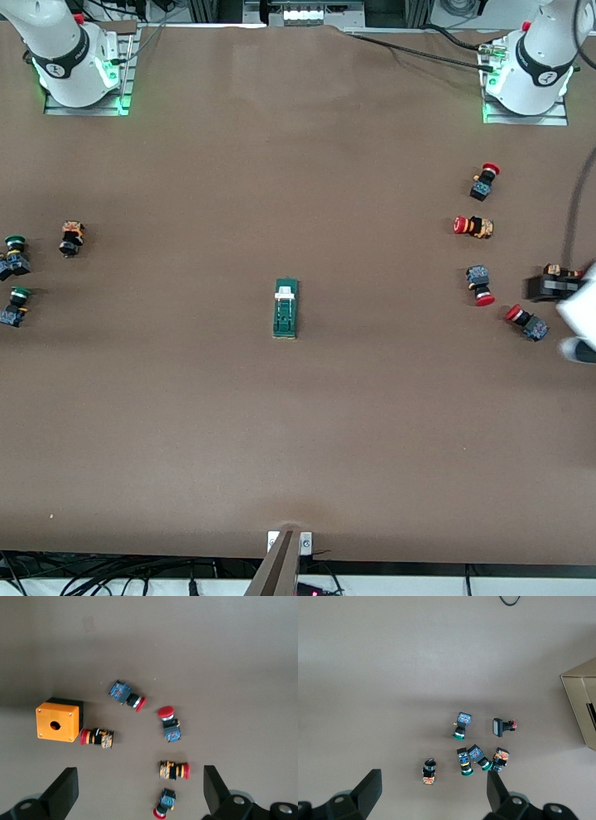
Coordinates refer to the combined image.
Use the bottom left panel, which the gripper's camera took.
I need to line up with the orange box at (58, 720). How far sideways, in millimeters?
194 mm left
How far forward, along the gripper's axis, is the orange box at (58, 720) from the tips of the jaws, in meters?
0.279 m
